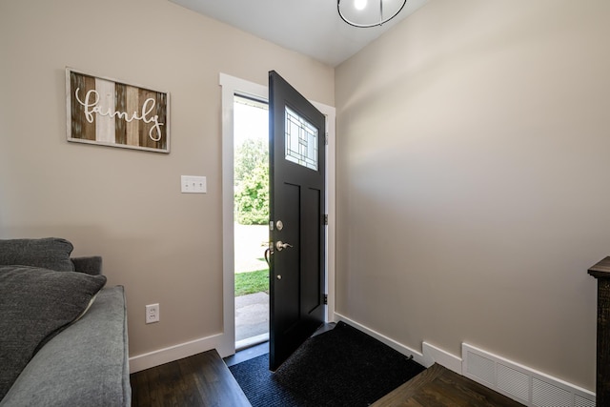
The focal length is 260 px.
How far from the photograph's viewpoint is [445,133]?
1.67 m

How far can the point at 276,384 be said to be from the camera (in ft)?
5.23

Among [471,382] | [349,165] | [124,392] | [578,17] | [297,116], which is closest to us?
[124,392]

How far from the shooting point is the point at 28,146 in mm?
1370

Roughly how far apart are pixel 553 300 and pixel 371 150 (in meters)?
1.44

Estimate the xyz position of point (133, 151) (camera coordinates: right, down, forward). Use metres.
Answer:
(-1.07, -0.33, 1.63)

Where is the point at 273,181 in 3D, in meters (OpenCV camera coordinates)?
(-0.20, -0.14, 1.62)

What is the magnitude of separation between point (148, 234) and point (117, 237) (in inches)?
6.3

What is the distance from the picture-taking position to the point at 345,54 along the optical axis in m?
2.32

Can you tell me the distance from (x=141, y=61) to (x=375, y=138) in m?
1.72

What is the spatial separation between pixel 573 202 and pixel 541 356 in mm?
781

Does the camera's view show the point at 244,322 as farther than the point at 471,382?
Yes

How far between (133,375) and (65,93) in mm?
1699

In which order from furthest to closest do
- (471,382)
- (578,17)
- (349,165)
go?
1. (349,165)
2. (471,382)
3. (578,17)

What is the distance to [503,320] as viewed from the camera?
4.68 ft

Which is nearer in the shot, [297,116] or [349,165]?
[297,116]

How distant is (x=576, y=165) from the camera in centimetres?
120

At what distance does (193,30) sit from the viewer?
5.96 feet

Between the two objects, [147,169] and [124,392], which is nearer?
[124,392]

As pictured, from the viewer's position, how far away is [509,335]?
1406 millimetres

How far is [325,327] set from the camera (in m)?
2.37

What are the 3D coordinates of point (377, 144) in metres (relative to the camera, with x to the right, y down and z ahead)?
(0.59, -0.48, 2.10)

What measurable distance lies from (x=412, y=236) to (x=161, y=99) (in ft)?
6.36
